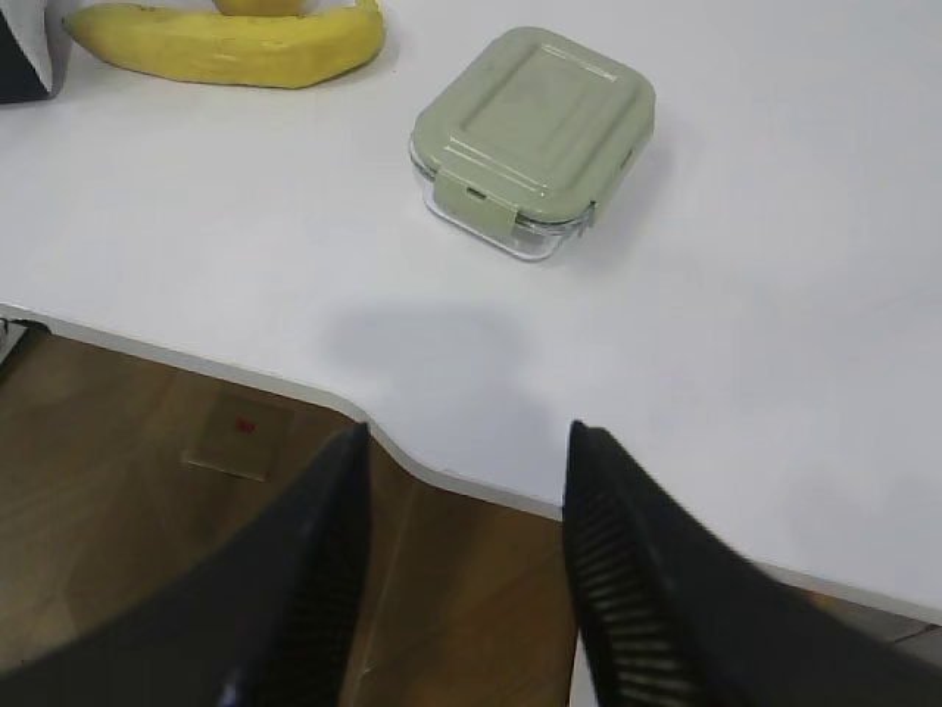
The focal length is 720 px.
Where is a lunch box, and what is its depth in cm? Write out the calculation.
Location: (533, 136)
Opposite edges: (444, 88), (615, 190)
Size in the image = sqrt((615 - 444)^2 + (190 - 88)^2) = 199 px
True size ≈ 10.9 cm
Depth = focal length * true size / size in the image = 720 * 10.9 / 199 = 39.4 cm
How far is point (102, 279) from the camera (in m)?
0.368
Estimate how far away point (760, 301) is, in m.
0.423
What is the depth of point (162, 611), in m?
0.070
